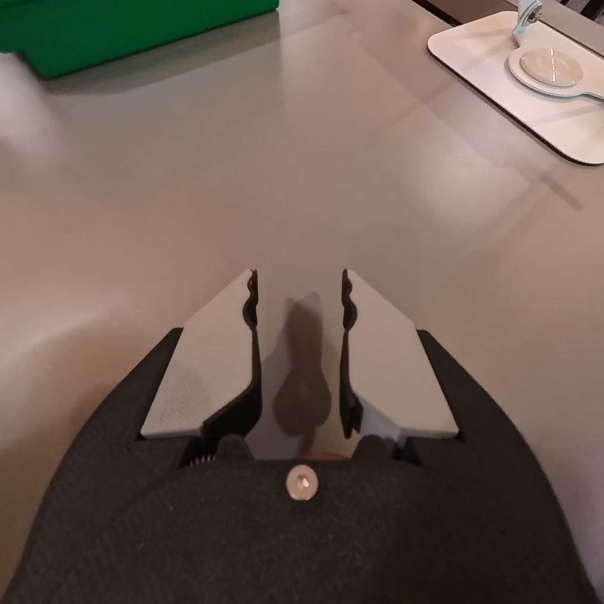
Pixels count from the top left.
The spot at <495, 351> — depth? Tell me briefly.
It's 174 millimetres away.
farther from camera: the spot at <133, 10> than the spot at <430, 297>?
Yes
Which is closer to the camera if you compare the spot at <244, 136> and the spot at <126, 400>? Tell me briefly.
Should be the spot at <126, 400>.
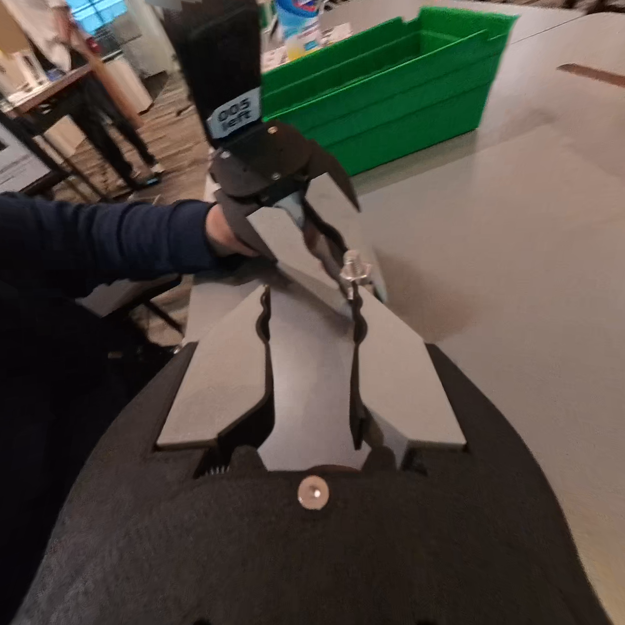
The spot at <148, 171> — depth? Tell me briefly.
It's 2903 millimetres away.
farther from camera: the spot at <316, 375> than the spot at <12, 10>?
No
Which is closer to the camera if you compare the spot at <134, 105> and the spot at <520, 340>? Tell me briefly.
Should be the spot at <520, 340>.
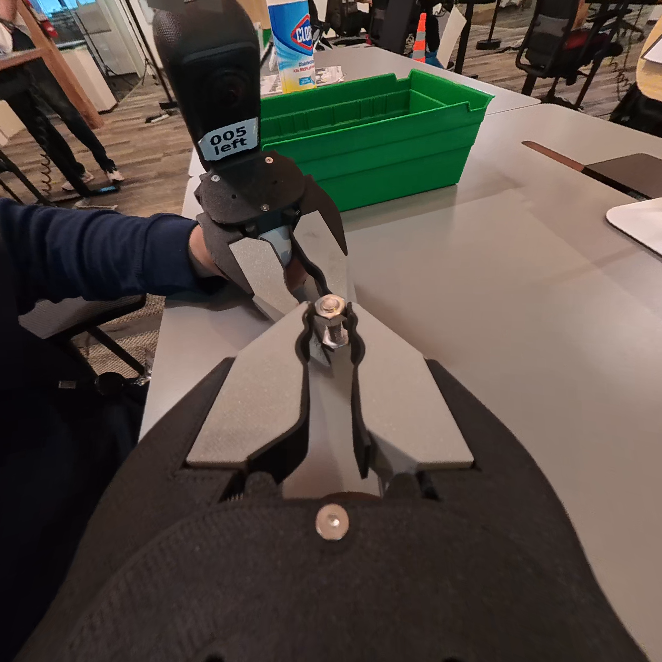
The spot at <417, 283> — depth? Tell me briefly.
It's 292 millimetres away.
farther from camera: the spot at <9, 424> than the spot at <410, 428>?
Yes
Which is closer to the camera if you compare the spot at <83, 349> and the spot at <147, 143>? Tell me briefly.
Should be the spot at <83, 349>.
